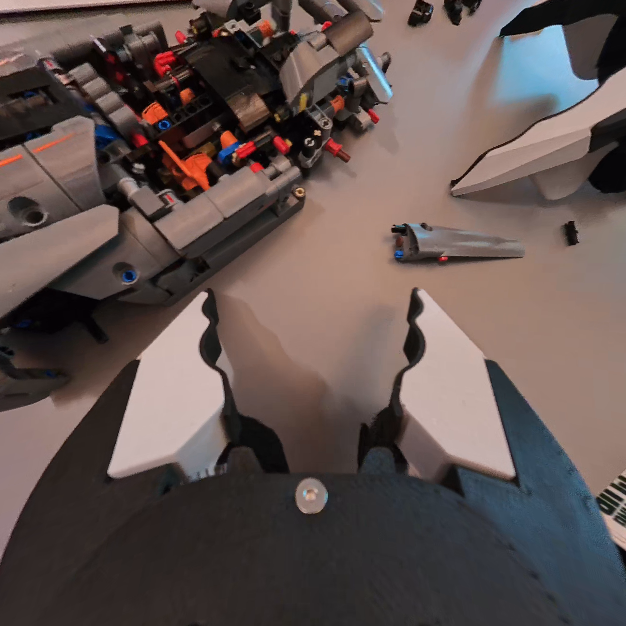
> Camera-to-spot at (610, 24) range? [cm]
16.7
> How far back from the lens is the spot at (189, 398)? [cm]
7.2
> Is the spot at (222, 317) in excess of 37 cm from the lens? Answer yes or no.
no
> Estimate depth: the spot at (276, 257). [cm]
15.9
